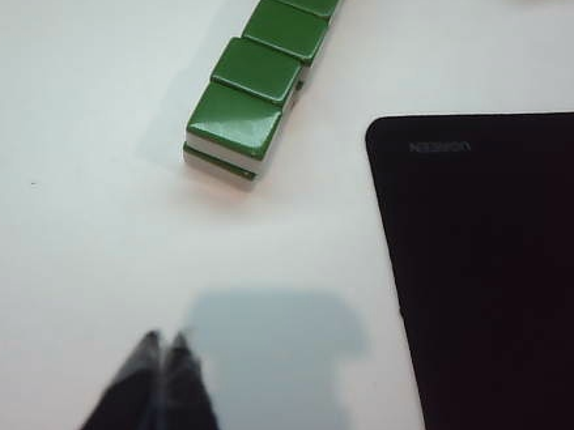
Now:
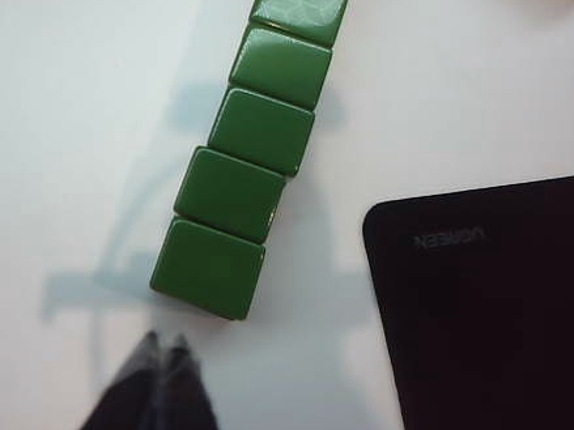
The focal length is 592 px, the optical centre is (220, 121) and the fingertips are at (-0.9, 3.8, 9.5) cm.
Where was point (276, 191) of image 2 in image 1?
[294, 71]
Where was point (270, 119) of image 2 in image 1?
[292, 20]
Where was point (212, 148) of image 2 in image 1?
[244, 38]
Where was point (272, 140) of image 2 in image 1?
[293, 35]
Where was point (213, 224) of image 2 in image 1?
[240, 87]
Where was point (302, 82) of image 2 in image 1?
out of view
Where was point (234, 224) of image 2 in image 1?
[258, 89]
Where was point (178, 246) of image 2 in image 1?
[210, 101]
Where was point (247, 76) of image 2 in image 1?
out of view
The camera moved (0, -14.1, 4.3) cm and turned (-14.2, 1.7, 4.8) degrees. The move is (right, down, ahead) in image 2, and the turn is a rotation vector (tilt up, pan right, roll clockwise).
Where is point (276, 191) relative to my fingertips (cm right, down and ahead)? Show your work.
Match in image 1: (294, 71)
Lens distortion: small
With the camera's turn undone = (294, 71) rotated by (14.2, -1.7, -4.8) degrees = (269, -88)
Shift in y = -88 - 191 = -279 px
Pixels from centre = -88 - 121 = -209 px
Depth = (focal length · move down - pixels from centre · move ahead) / shift = (592 · (-14.1) - (-209) · 4.3) / (-279) = (-8347.2 - (-898.7)) / (-279) = -7448.5 / (-279) = 26.7 cm
Right of the camera = (x - centre x) · depth / focal length = (276 - 220) · 26.7 / 592 = 2.5 cm
Down from the camera = (y - centre y) · depth / focal length = (191 - 121) · 26.7 / 592 = 3.2 cm
Offset = (right, down, depth) - fingertips = (2.5, 3.2, 26.7) - (-0.9, 3.8, 9.5) = (3.4, -0.6, 17.2) cm
Between the fingers? no
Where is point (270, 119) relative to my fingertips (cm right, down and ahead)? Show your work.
Match in image 1: (292, 20)
Lens distortion: small
With the camera's turn undone = (292, 20) rotated by (14.2, -1.7, -4.8) degrees = (263, -146)
Shift in y = -146 - 119 = -265 px
Pixels from centre = -146 - 121 = -267 px
Depth = (focal length · move down - pixels from centre · move ahead) / shift = (592 · (-14.1) - (-267) · 4.3) / (-265) = (-8347.2 - (-1148.1)) / (-265) = -7199.1 / (-265) = 27.2 cm
Right of the camera = (x - centre x) · depth / focal length = (270 - 220) · 27.2 / 592 = 2.3 cm
Down from the camera = (y - centre y) · depth / focal length = (119 - 121) · 27.2 / 592 = -0.1 cm
Offset = (right, down, depth) - fingertips = (2.3, -0.1, 27.2) - (-0.9, 3.8, 9.5) = (3.2, -3.9, 17.7) cm
Between the fingers? no
